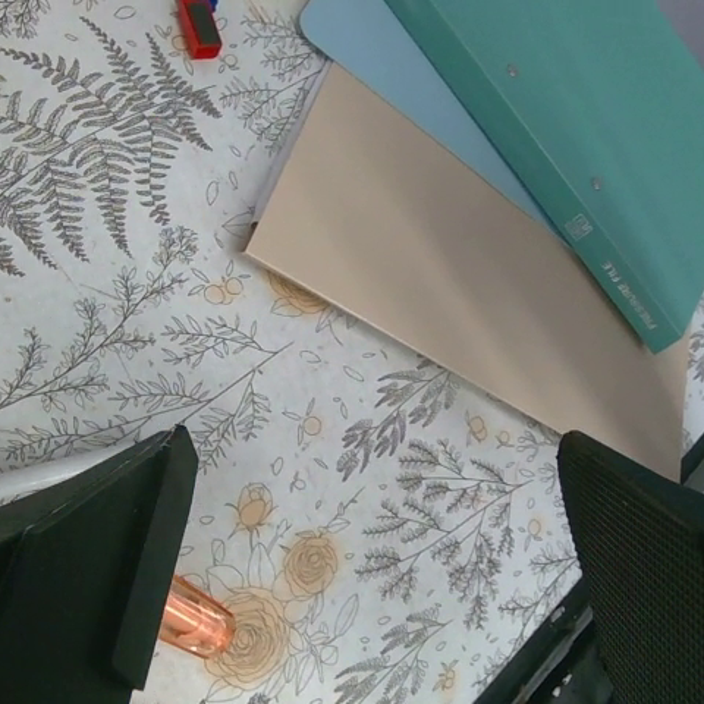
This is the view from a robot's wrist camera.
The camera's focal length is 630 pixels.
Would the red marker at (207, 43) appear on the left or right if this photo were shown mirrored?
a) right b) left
a
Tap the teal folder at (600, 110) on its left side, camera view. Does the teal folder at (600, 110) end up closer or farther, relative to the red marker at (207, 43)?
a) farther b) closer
a
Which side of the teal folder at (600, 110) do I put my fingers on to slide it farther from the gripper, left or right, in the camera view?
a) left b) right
a
